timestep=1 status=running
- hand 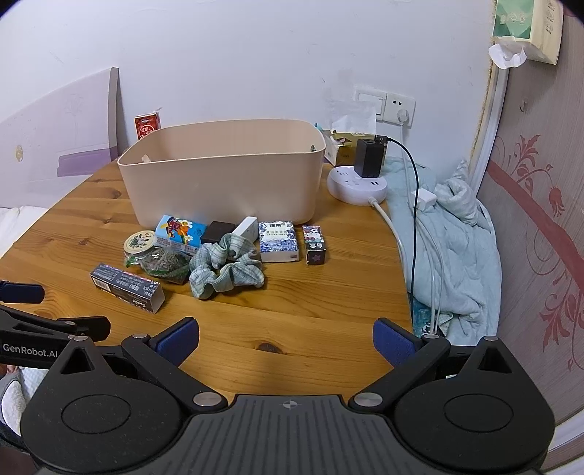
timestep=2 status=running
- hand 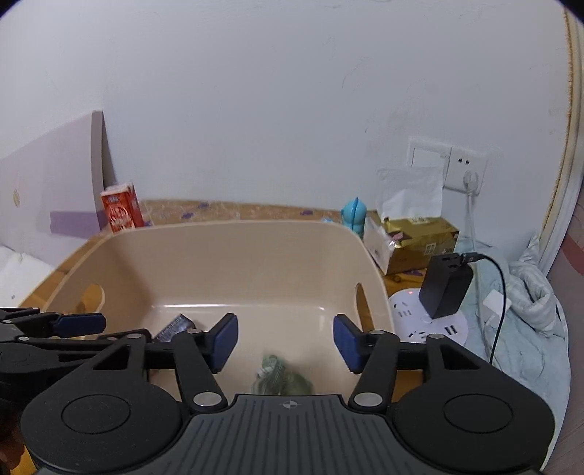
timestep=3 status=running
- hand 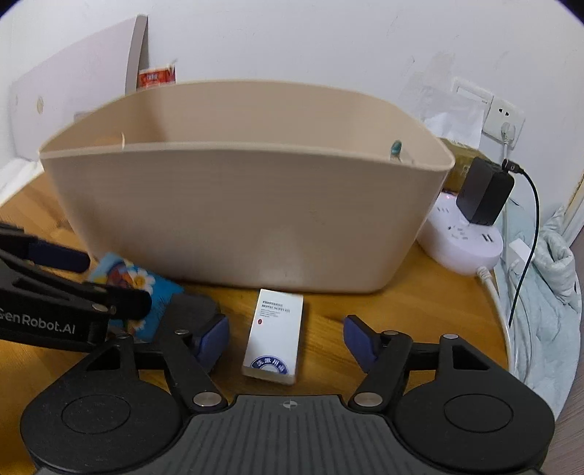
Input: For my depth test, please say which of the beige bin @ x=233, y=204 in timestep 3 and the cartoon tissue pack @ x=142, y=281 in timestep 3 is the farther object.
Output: the cartoon tissue pack
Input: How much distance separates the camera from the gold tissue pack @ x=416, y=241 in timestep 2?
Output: roughly 36.9 centimeters
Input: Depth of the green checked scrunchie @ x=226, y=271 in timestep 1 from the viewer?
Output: roughly 27.7 centimeters
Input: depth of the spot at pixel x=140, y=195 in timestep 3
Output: roughly 13.0 centimeters
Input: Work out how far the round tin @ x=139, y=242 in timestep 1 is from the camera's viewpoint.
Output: roughly 33.1 centimeters
